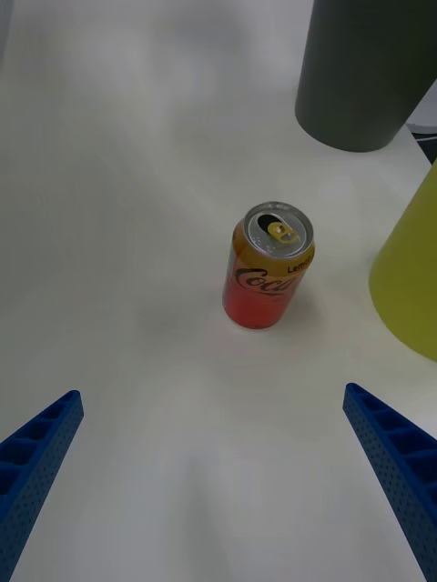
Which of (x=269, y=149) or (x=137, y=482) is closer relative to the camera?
(x=137, y=482)

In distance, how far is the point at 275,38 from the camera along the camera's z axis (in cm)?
65.9

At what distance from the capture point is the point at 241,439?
1.017ft

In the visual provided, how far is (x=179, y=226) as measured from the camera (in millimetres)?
418

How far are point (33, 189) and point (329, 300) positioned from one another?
36.1cm

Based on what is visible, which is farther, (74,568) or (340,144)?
(340,144)

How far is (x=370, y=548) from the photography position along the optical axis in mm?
278

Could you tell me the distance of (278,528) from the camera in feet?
0.917

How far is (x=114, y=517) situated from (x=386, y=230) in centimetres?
42.0

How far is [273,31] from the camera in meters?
0.672

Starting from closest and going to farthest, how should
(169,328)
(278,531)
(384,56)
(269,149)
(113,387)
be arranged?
(278,531) → (113,387) → (169,328) → (384,56) → (269,149)

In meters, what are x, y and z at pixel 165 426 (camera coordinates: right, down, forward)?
(-0.043, 0.115, 0.308)

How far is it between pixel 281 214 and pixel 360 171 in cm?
28.6

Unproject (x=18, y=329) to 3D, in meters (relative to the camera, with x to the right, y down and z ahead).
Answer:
(-0.182, 0.033, 0.330)

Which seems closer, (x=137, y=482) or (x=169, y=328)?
(x=137, y=482)

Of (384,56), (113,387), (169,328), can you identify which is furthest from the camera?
(384,56)

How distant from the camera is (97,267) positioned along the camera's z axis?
0.375 metres

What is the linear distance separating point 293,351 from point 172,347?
0.119 metres

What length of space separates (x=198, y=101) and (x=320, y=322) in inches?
15.36

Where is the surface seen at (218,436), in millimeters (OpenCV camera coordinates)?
(3, 124, 309)

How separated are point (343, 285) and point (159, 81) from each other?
42.8 centimetres

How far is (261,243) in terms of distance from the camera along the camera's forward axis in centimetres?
26.3

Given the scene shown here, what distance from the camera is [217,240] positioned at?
1.362 feet
